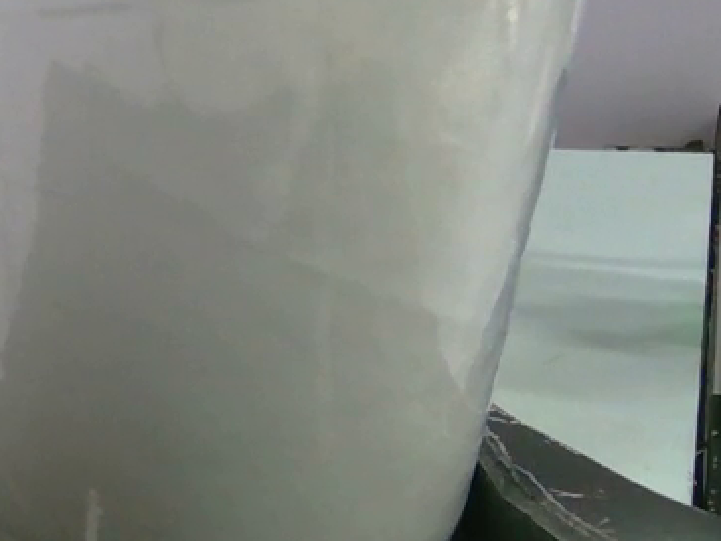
How far does the camera sit from pixel 99,435 in inches?
=> Pixel 99,435 sits about 3 inches away.
How far does the camera sit from pixel 656,524 in inches?
=> Pixel 656,524 sits about 3 inches away.
How far does the camera sit from pixel 639,480 in inches?
=> Pixel 639,480 sits about 18 inches away.
How far does the camera sit from pixel 370,409 in inches?
=> Pixel 370,409 sits about 3 inches away.
How far does the camera sit from pixel 417,512 in inches?
=> Pixel 417,512 sits about 3 inches away.
Quick sanity check: pixel 384,218 more than 1.8 inches out from the camera?
=> yes
From pixel 99,435, how far is pixel 656,524 in inches?
=> About 2 inches.
Estimate the distance that separates pixel 639,480 and pixel 6,194. Give it in inches.
=> My estimate is 17 inches.
